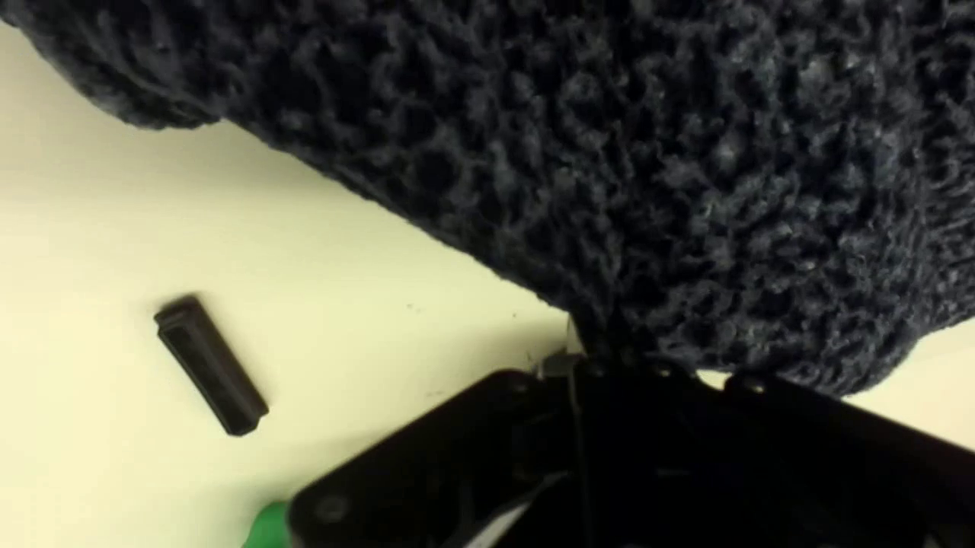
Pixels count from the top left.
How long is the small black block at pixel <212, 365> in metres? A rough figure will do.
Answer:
0.07 meters
